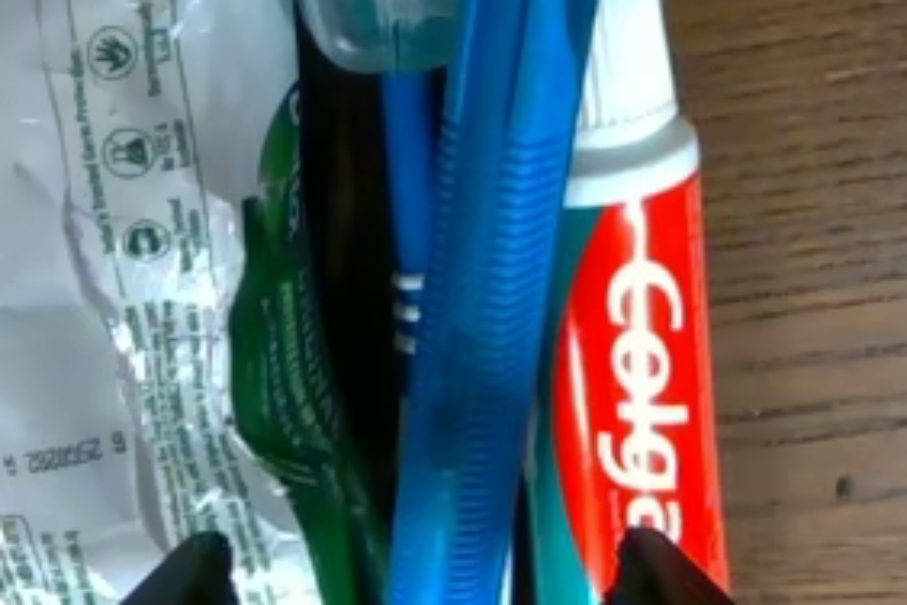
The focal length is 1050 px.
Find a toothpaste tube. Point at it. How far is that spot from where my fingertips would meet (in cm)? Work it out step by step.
Where the fingertips would meet: pixel (426, 587), depth ≈ 9.5 cm
Toothpaste tube: pixel (628, 419), depth ≈ 10.6 cm
Forward = object depth - fingertip depth = 10.6 - 9.5 = 1.1 cm
Right of the fingertips ≈ 2.1 cm
Down from the fingertips ≈ -1.3 cm
Total distance = √(forward² + right² + down²) = √(1.1² + 2.1² + (-1.3)²) = 2.7 cm
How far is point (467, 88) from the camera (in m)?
0.091
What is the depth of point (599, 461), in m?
0.108
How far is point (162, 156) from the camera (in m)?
0.093
